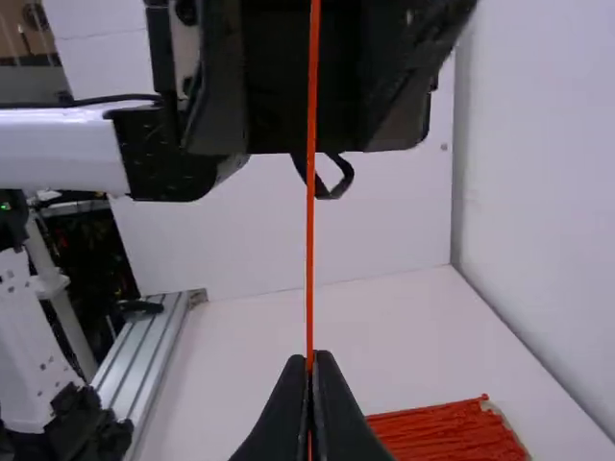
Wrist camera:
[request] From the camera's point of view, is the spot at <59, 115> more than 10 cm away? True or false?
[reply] True.
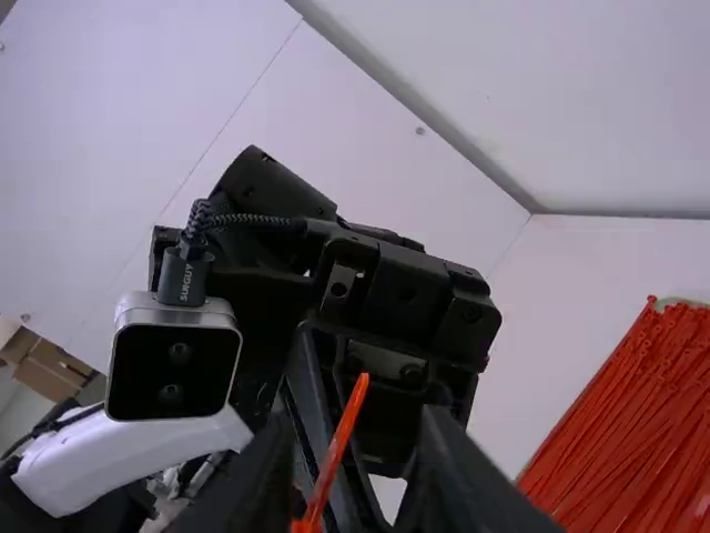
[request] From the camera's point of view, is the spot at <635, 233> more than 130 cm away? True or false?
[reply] False.
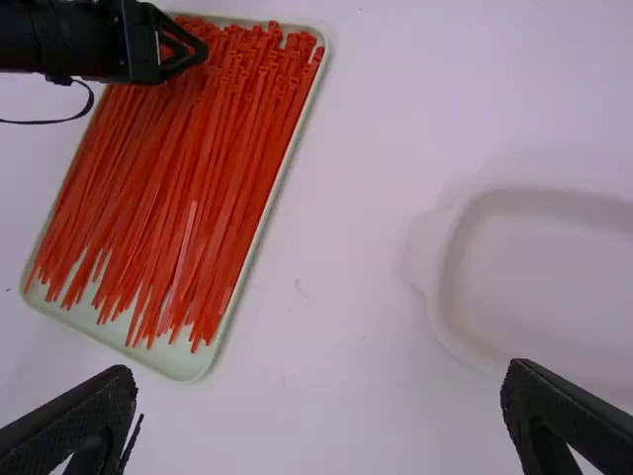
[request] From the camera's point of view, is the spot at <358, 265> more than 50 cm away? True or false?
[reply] False.
